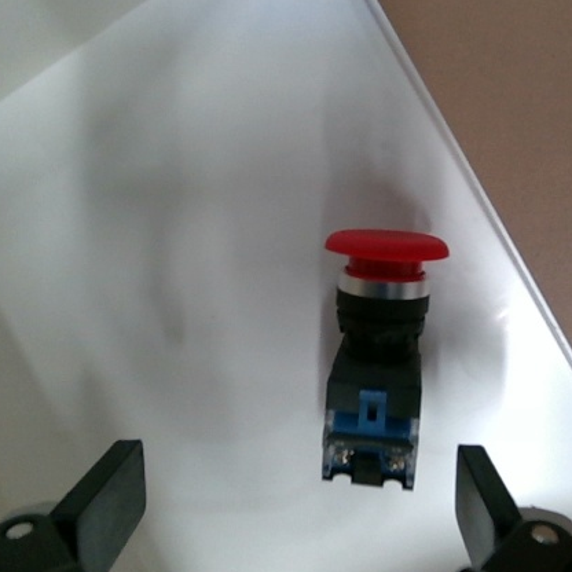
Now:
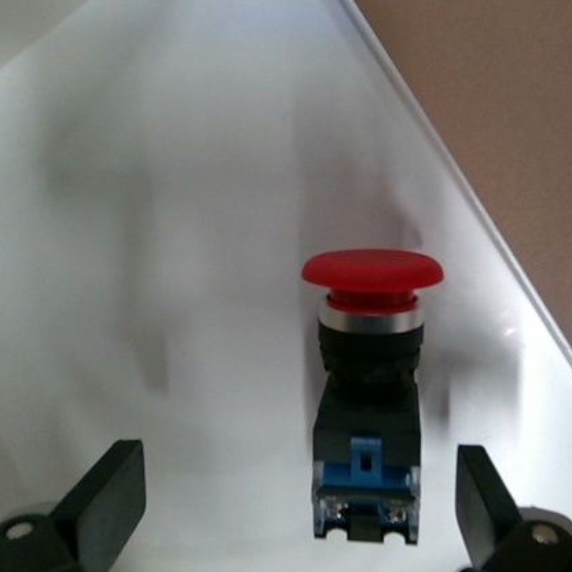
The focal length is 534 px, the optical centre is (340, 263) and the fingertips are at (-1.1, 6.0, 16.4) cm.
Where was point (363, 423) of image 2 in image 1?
[371, 378]
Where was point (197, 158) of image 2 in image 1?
[230, 146]
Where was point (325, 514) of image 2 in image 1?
[332, 460]
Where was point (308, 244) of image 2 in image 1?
[329, 224]
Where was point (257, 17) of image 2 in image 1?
[293, 20]
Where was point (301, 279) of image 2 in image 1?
[323, 252]
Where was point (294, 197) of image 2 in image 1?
[319, 182]
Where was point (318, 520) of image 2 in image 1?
[326, 465]
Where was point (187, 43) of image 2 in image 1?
[227, 43]
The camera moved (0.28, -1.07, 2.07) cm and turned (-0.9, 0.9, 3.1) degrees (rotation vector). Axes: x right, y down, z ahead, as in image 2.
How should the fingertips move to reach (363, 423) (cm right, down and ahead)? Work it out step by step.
In image 1: (371, 378)
Lens distortion: small
Corrected for the turn = (371, 378) rotated by (0.9, -0.9, -3.1) degrees = (368, 368)
Shift in y = 368 - 423 = -55 px
Pixels from centre = 368 - 263 = 105 px
Depth = (focal length × move down - pixels from centre × move ahead) / shift = (534 × (-1.07) - 105 × 2.07) / (-55) = (-571.38 - 217.35) / (-55) = -788.73 / (-55) = 14.3 cm
Right of the camera = (x - centre x) × depth / focal length = (363 - 340) × 14.3 / 534 = 0.6 cm
Down from the camera = (y - centre y) × depth / focal length = (423 - 263) × 14.3 / 534 = 4.3 cm
Offset = (right, down, depth) - fingertips = (0.6, 4.3, 14.3) - (-1.1, 6.0, 16.4) = (1.7, -1.7, -2.1) cm
Would closing now pinch that exact spot? no
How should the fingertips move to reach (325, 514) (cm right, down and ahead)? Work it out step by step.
In image 1: (332, 460)
Lens distortion: small
Corrected for the turn = (332, 460) rotated by (0.9, -0.9, -3.1) degrees = (334, 451)
Shift in y = 451 - 514 = -63 px
Pixels from centre = 451 - 263 = 188 px
Depth = (focal length × move down - pixels from centre × move ahead) / shift = (534 × (-1.07) - 188 × 2.07) / (-63) = (-571.38 - 389.16) / (-63) = -960.54 / (-63) = 15.2 cm
Right of the camera = (x - centre x) × depth / focal length = (325 - 340) × 15.2 / 534 = -0.4 cm
Down from the camera = (y - centre y) × depth / focal length = (514 - 263) × 15.2 / 534 = 7.1 cm
Offset = (right, down, depth) - fingertips = (-0.4, 7.1, 15.2) - (-1.1, 6.0, 16.4) = (0.7, 1.1, -1.2) cm
Would closing now pinch that exact spot? maybe
